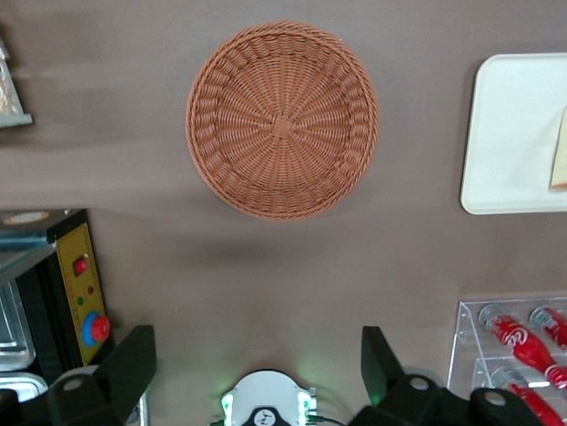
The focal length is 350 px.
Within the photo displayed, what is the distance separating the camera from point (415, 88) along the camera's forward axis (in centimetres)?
57.9

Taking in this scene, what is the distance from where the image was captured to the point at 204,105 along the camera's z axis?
0.539m

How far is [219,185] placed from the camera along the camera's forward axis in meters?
0.567

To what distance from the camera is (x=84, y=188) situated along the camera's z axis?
61.4 cm

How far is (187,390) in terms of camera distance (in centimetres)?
74.4

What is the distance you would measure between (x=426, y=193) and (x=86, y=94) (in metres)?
0.598

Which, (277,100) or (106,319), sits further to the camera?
(106,319)

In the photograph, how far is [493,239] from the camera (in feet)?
2.166

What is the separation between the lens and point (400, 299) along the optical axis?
693 mm

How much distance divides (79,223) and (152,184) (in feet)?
0.445

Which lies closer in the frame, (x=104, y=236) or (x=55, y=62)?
(x=55, y=62)

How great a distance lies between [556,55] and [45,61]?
811 millimetres

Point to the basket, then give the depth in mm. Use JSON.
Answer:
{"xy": [281, 120], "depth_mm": 574}

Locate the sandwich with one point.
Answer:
(565, 149)

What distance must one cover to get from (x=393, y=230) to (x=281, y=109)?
0.977 ft

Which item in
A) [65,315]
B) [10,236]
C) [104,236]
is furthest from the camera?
[104,236]

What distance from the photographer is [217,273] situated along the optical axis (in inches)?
26.26

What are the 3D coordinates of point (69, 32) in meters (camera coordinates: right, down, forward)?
(-0.327, -0.276, 0.545)

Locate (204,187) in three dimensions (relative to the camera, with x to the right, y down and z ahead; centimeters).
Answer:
(-13.8, -4.5, 61.8)

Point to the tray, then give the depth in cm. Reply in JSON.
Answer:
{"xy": [503, 132], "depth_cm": 60.0}
